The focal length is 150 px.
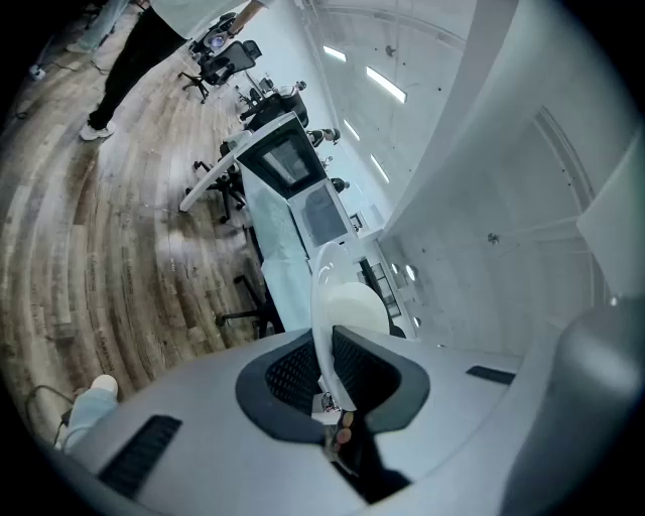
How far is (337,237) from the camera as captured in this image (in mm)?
683

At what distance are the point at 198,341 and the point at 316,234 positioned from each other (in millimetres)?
912

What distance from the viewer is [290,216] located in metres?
0.78

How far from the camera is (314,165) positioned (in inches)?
24.00

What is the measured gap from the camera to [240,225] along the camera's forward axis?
152.7cm

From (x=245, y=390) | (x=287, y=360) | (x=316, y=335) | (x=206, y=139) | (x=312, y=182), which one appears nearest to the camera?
(x=245, y=390)

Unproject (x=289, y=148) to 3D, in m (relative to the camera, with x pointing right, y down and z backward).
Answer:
(-0.124, -0.383, -0.469)

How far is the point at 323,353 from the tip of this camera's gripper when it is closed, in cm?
2.5

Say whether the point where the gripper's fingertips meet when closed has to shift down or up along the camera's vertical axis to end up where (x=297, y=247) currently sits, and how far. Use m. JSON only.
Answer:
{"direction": "up", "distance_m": 0.093}

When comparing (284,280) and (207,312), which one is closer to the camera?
(284,280)

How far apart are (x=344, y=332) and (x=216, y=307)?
1141 mm

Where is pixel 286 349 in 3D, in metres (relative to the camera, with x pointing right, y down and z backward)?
(-0.021, 0.050, -0.074)

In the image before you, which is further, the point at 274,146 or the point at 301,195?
the point at 301,195

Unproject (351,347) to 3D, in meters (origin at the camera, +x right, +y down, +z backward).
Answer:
(0.016, 0.054, -0.082)

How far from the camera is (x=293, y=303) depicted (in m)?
0.52

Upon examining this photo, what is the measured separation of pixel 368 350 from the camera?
0.07 metres

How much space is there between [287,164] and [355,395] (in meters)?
0.68

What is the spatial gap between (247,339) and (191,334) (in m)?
0.43

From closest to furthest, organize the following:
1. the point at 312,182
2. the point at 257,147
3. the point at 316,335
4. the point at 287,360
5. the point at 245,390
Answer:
the point at 245,390 → the point at 287,360 → the point at 316,335 → the point at 257,147 → the point at 312,182

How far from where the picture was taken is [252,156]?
43.5cm

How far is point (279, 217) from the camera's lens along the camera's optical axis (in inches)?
24.71

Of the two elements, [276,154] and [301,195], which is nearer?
[276,154]

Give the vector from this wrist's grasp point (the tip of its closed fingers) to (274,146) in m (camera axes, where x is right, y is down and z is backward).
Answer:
(-0.176, -0.422, -0.323)

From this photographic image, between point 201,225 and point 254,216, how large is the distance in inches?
32.44

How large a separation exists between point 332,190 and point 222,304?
3.431 ft

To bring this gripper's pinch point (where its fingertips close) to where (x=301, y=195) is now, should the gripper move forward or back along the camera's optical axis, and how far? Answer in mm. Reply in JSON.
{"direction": "forward", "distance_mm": 649}

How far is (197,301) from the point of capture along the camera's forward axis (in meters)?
0.77
